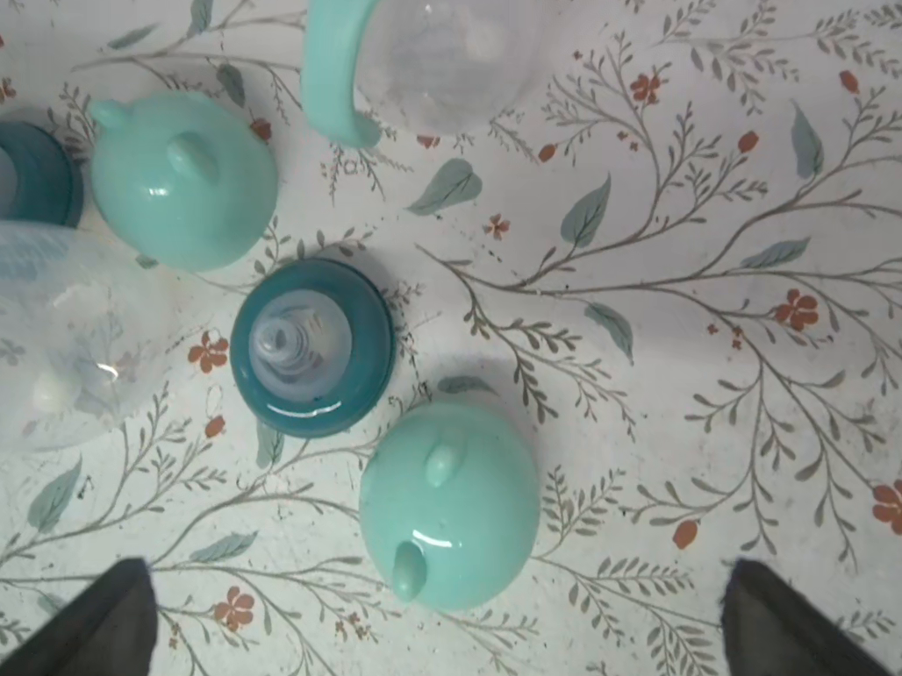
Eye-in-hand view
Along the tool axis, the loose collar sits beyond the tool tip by 125 mm.
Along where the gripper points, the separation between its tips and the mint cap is 73 mm.
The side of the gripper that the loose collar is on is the left.
